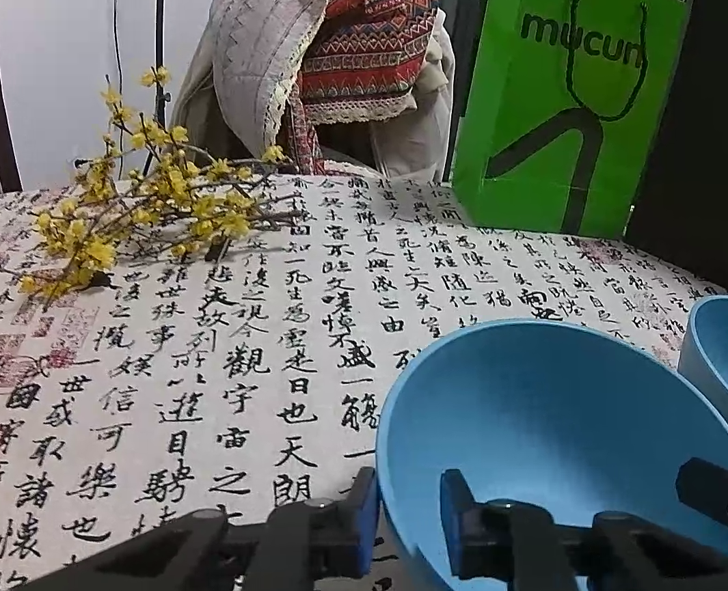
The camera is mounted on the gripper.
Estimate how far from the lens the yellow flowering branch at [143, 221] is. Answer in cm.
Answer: About 38.5 centimetres
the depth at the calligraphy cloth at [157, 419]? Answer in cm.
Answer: About 26.7 centimetres
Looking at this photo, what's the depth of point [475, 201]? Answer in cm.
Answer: About 49.8 centimetres
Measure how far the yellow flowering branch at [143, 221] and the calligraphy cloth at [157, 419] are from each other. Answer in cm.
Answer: About 18.5 centimetres
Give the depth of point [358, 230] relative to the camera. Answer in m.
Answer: About 0.470 metres
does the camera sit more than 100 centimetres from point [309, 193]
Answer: No
